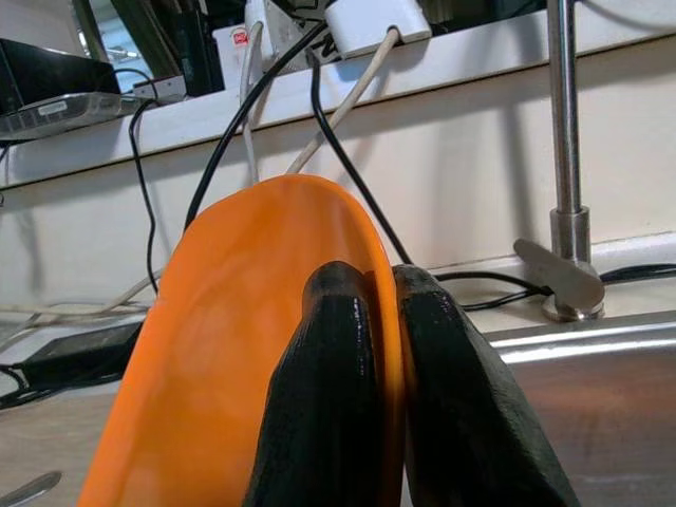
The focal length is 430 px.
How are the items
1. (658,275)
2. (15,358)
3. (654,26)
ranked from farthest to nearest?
(15,358)
(658,275)
(654,26)

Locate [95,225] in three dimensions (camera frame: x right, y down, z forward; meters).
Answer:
(-0.262, -0.023, 0.451)

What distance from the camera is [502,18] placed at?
39.5 cm

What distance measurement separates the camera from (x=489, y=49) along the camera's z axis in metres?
0.331

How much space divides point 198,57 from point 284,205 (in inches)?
13.53

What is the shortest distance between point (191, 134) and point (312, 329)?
359 millimetres

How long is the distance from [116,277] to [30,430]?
173mm

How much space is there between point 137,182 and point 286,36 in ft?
0.686

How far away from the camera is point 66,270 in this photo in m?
0.471

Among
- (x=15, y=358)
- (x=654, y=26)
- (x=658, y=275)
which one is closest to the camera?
(x=654, y=26)

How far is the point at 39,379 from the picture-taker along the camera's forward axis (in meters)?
0.407

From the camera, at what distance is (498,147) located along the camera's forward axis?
0.378 m

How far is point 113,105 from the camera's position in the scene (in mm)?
386

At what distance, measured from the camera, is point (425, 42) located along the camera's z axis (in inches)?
13.00

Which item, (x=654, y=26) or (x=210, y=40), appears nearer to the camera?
(x=654, y=26)

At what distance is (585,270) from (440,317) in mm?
307

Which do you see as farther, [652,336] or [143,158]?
[143,158]

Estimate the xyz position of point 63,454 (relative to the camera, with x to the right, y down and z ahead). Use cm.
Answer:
(-19.4, 14.8, 29.5)

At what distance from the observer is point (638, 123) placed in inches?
13.85

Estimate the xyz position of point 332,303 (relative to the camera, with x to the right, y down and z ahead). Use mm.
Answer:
(-1, 10, 72)

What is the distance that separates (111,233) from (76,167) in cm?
7.6

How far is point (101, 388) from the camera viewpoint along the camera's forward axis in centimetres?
37.6

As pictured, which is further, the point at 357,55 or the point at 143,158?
the point at 143,158
